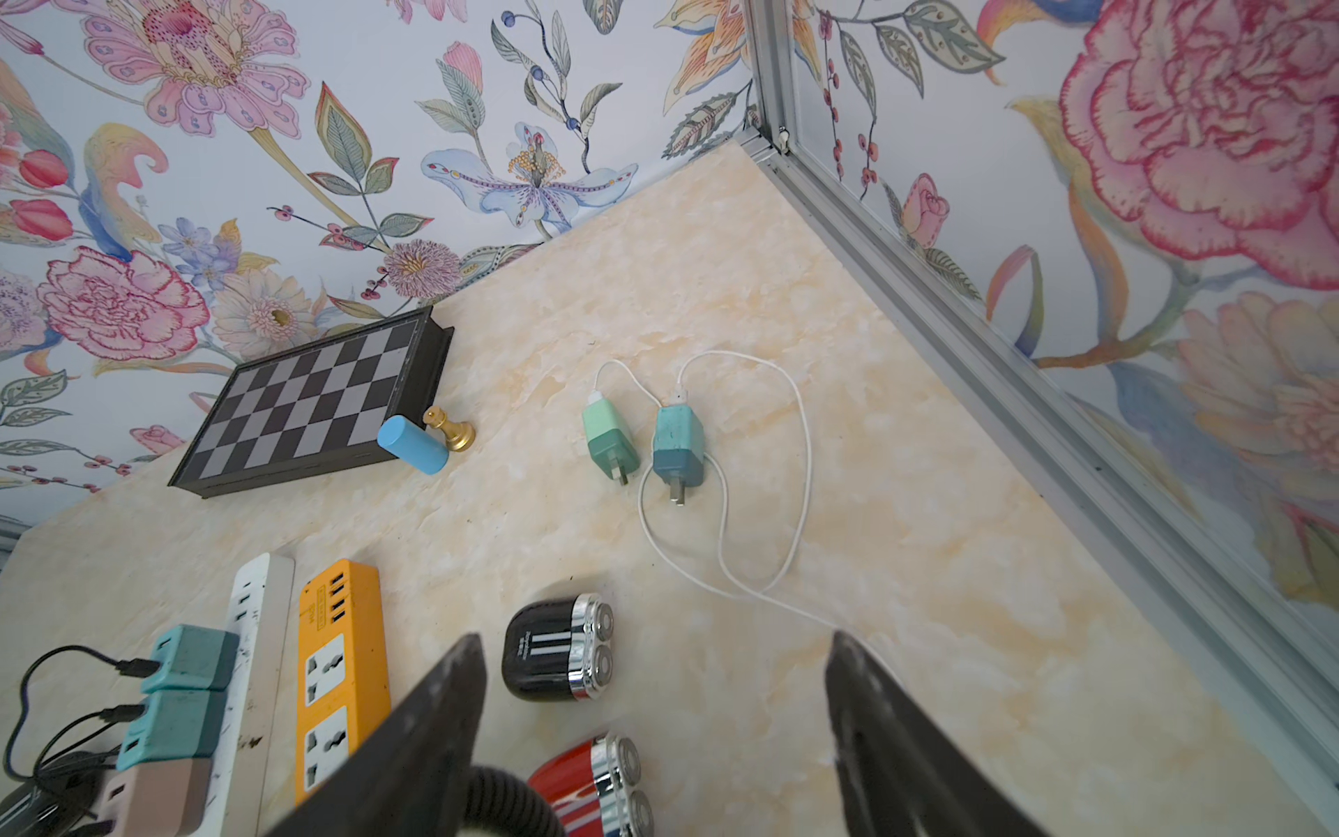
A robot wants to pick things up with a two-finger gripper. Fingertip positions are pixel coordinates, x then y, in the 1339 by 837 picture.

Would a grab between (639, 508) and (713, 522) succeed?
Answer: No

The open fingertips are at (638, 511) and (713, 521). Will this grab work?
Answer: No

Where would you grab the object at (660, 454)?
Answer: [[646, 458], [727, 454]]

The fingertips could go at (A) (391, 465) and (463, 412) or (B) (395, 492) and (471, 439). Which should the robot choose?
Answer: A

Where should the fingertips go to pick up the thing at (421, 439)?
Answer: [[388, 467], [466, 411]]

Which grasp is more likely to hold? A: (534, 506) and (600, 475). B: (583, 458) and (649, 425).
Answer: B

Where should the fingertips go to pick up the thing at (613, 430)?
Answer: [[583, 479], [649, 414]]

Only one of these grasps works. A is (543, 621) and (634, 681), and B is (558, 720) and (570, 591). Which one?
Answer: B

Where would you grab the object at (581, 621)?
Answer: [[559, 723], [569, 588]]

